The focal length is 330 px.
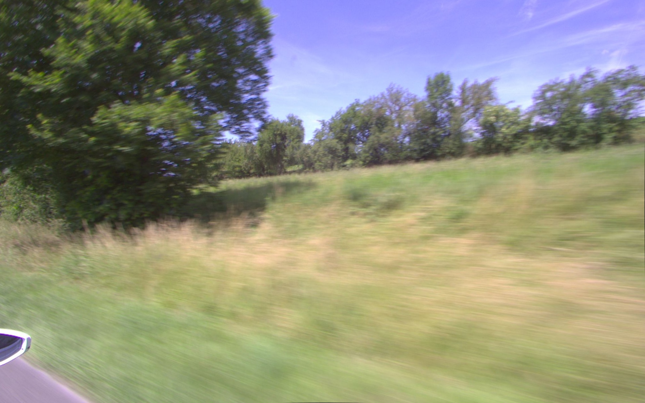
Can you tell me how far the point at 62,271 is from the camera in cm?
765

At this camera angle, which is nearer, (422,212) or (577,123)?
(422,212)

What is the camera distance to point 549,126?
23.4 m

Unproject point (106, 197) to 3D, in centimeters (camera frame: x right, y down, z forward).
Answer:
(-762, -34, 1162)

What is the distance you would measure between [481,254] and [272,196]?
26.8ft

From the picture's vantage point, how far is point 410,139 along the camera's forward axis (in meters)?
30.1

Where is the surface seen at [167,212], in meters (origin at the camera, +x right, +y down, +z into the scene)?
(-4.98, 0.16, 10.59)

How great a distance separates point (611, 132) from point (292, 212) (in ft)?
72.2

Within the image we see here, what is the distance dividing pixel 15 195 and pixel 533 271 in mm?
22329

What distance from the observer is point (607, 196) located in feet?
21.9

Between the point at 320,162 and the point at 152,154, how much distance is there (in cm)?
2547

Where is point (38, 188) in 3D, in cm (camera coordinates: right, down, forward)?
(-1498, -97, 1734)

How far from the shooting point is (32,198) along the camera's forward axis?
1621cm

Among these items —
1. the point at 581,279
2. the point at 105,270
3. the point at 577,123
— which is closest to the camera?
the point at 581,279

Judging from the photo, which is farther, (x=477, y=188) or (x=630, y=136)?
(x=630, y=136)

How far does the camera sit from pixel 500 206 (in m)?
7.31

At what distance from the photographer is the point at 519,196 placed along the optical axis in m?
6.91

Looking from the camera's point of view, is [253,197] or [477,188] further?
[253,197]

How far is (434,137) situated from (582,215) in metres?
24.3

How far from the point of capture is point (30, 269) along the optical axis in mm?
8548

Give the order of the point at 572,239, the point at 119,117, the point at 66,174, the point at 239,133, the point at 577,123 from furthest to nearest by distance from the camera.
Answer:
the point at 577,123 → the point at 66,174 → the point at 239,133 → the point at 119,117 → the point at 572,239

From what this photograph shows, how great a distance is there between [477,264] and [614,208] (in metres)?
3.37

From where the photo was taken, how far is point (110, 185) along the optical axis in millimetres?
10896
